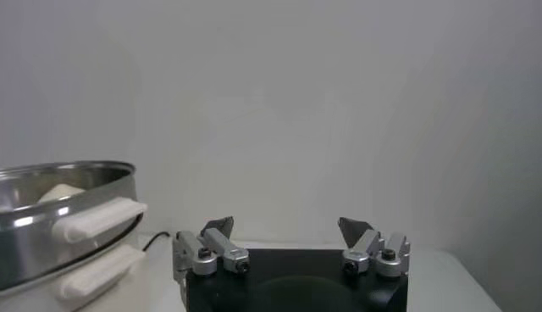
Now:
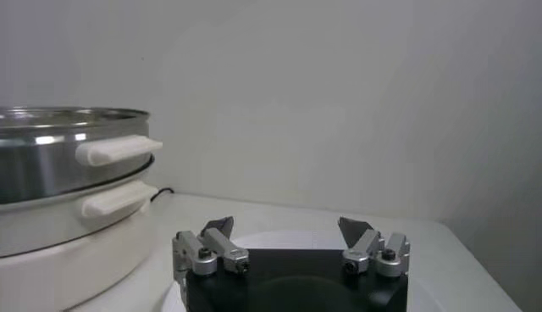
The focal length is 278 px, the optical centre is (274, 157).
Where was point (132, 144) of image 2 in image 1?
[115, 212]
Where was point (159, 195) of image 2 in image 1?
[154, 240]
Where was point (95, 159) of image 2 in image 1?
[72, 236]
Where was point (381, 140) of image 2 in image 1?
[377, 171]
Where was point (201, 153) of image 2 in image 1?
[195, 195]
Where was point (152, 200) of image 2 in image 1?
[145, 249]
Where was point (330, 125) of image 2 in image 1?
[324, 160]
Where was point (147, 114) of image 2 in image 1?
[133, 169]
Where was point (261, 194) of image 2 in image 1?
[259, 233]
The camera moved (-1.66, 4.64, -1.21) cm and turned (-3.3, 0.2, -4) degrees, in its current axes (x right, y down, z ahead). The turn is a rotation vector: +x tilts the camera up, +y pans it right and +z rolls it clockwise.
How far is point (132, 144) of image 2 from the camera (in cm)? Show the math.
Match in image 1: (115, 212)
Lens distortion: small
With the camera's turn undone = (115, 212) rotated by (3.3, -0.2, 4) degrees = (112, 185)
Parallax in y = 185 - 144 = 41 px
Pixels from centre = 185 - 157 = 28 px
Depth = (focal length × move down - pixels from centre × move ahead) / parallax = (278 × 4.64 - 28 × (-1.21)) / 41 = (1289.92 - (-33.88)) / 41 = 1323.8 / 41 = 32.3 cm
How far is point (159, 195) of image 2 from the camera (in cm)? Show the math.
Match in image 1: (154, 240)
Lens distortion: small
With the camera's turn undone = (154, 240) rotated by (3.3, -0.2, 4) degrees = (150, 215)
Parallax in y = 215 - 195 = 20 px
Pixels from centre = 215 - 157 = 58 px
Depth = (focal length × move down - pixels from centre × move ahead) / parallax = (278 × 4.64 - 58 × (-1.21)) / 20 = (1289.92 - (-70.18)) / 20 = 1360.1 / 20 = 68.0 cm
